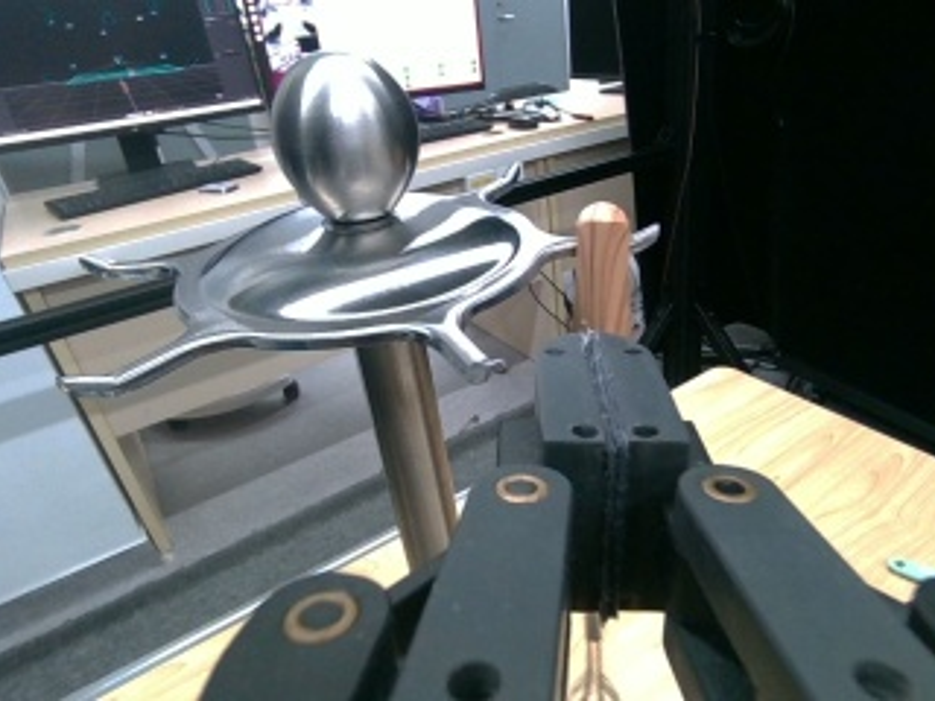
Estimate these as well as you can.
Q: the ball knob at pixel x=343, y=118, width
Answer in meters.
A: Close to 0.030 m.
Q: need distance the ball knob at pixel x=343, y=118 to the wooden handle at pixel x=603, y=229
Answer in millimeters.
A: I'd say 59 mm.
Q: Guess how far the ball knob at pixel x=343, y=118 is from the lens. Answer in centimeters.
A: It's about 12.9 cm away.
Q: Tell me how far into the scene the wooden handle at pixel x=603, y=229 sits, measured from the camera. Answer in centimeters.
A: I'd estimate 13.8 cm.
